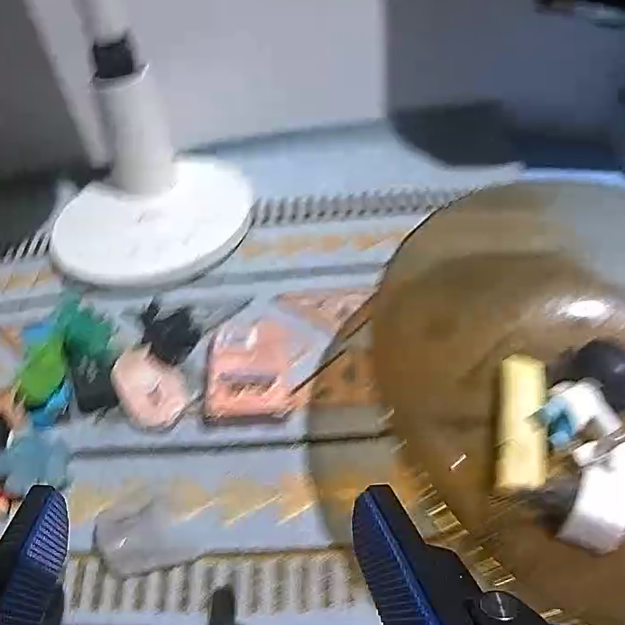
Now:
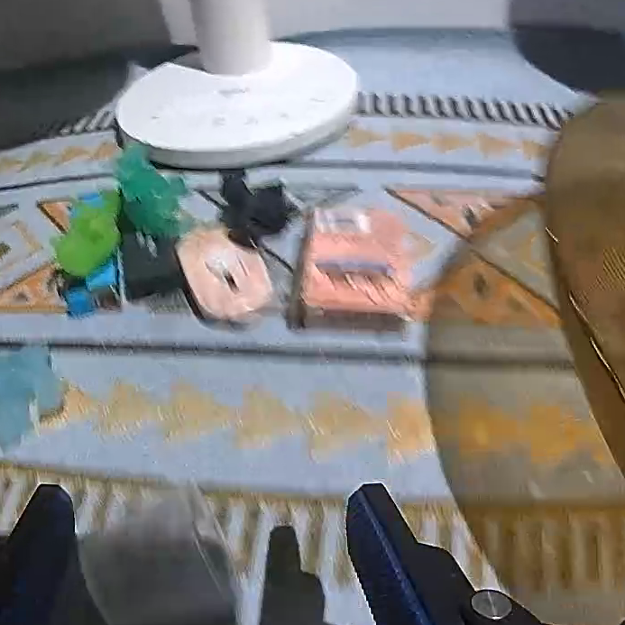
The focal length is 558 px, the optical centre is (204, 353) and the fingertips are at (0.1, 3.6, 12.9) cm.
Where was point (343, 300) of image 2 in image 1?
[238, 406]
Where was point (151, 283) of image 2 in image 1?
[94, 400]
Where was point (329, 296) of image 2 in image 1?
[228, 403]
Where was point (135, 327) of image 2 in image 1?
[84, 437]
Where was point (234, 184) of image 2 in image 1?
[151, 314]
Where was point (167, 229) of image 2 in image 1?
[103, 356]
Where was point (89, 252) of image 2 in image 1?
[45, 380]
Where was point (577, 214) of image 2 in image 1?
[427, 301]
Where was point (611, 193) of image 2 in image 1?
[457, 277]
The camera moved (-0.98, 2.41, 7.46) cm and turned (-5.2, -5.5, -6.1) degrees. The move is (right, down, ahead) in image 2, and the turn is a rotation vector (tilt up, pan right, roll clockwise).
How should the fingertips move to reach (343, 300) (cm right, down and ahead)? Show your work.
Same point in image 1: (238, 406)
Lens distortion: small
Without the rotation = (238, 406) rotated by (5.2, 5.5, 6.1) degrees = (289, 362)
Shift in y = 362 - 300 = 62 px
Pixels from centre = 362 - 353 = 9 px
Depth = (focal length × move down - pixels from centre × move ahead) / shift = (558 × 2.41 - 9 × 7.46) / 62 = (1344.78 - 67.14) / 62 = 1277.64 / 62 = 20.6 cm
Right of the camera = (x - centre x) × depth / focal length = (343 - 204) × 20.6 / 558 = 5.1 cm
Down from the camera = (y - centre y) × depth / focal length = (300 - 353) × 20.6 / 558 = -2.0 cm
Offset = (right, down, depth) - fingertips = (5.1, -2.0, 20.6) - (0.1, 3.6, 12.9) = (5.0, -5.6, 7.7) cm
Between the fingers? no
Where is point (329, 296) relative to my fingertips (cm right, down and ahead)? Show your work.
Same point in image 1: (228, 403)
Lens distortion: small
Without the rotation = (228, 403) rotated by (5.2, 5.5, 6.1) degrees = (279, 358)
Shift in y = 358 - 296 = 62 px
Pixels from centre = 358 - 353 = 5 px
Depth = (focal length × move down - pixels from centre × move ahead) / shift = (558 × 2.41 - 5 × 7.46) / 62 = (1344.78 - 37.3) / 62 = 1307.48 / 62 = 21.1 cm
Right of the camera = (x - centre x) × depth / focal length = (329 - 204) × 21.1 / 558 = 4.7 cm
Down from the camera = (y - centre y) × depth / focal length = (296 - 353) × 21.1 / 558 = -2.2 cm
Offset = (right, down, depth) - fingertips = (4.7, -2.2, 21.1) - (0.1, 3.6, 12.9) = (4.6, -5.8, 8.2) cm
Between the fingers? no
